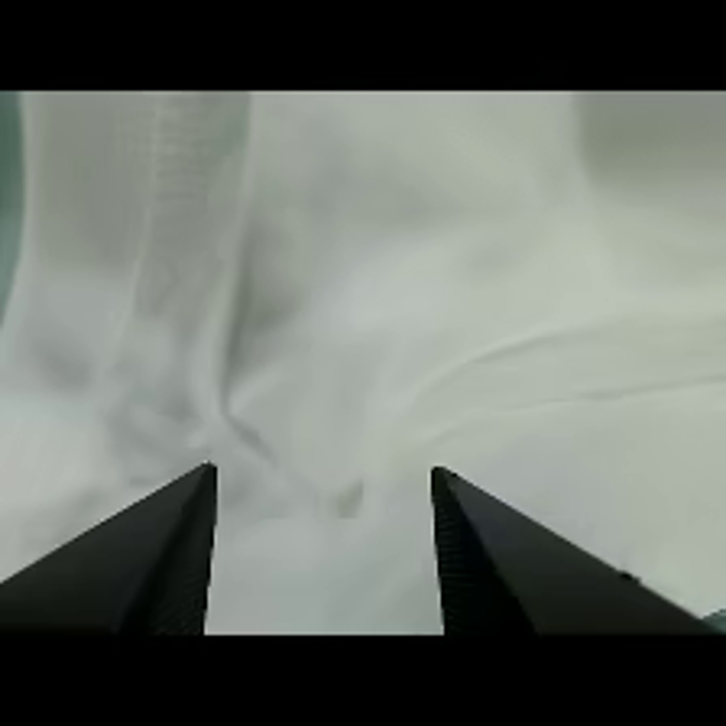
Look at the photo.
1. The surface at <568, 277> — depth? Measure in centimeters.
24 centimeters.
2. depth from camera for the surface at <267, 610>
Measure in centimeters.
27 centimeters.
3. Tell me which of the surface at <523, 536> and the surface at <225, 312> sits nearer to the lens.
The surface at <523, 536>.
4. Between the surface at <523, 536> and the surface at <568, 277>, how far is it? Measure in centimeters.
16 centimeters.
